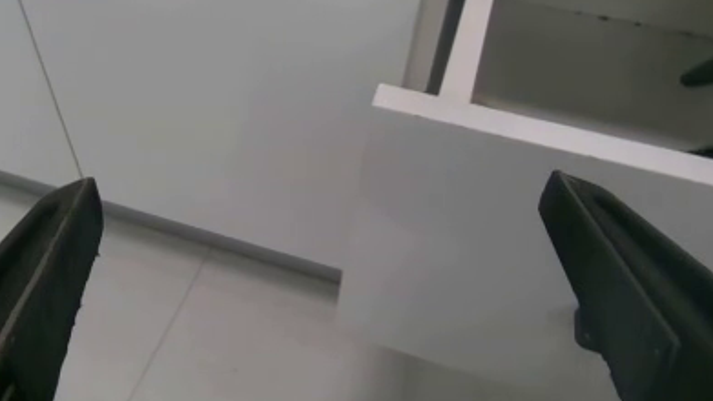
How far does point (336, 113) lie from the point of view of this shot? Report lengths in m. 0.568 metres.
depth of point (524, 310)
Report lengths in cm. 36.4 centimetres.
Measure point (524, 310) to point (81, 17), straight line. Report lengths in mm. 473 millimetres.
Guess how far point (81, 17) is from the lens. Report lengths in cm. 55.4 centimetres.
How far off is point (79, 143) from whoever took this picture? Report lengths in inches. 27.0 inches.
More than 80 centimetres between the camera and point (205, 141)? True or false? False.
